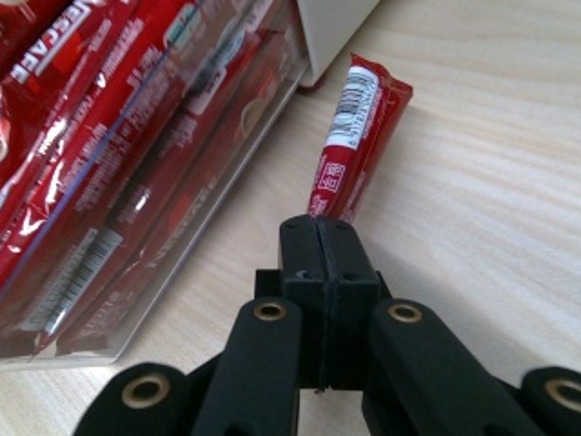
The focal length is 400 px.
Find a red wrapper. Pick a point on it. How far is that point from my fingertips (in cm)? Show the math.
Where the fingertips would meet: at (304, 248), depth ≈ 11.2 cm
Red wrapper: at (106, 311), depth ≈ 12.6 cm
Ahead = object depth - fingertip depth = 12.6 - 11.2 = 1.4 cm
Right of the fingertips ≈ -6.2 cm
Down from the fingertips ≈ 2.1 cm
Total distance = √(ahead² + right² + down²) = √(1.4² + (-6.2)² + 2.1²) = 6.7 cm
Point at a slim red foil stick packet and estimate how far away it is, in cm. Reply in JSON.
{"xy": [376, 95], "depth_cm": 11.2}
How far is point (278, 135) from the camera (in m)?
0.171
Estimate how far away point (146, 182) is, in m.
0.119
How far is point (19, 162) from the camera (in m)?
0.124
